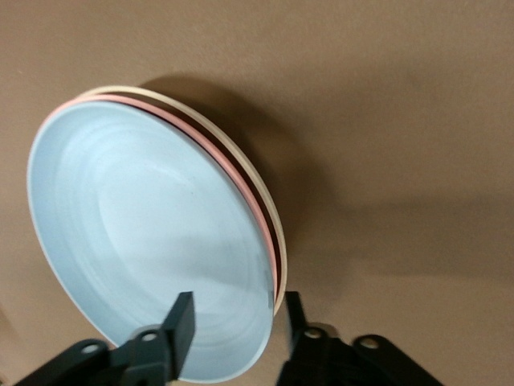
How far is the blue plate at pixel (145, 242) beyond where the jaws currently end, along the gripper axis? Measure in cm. 6.8 cm
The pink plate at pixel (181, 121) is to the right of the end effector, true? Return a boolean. False
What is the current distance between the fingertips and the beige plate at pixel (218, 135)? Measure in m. 0.091 m
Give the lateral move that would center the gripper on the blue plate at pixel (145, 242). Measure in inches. 2.8 in to the left
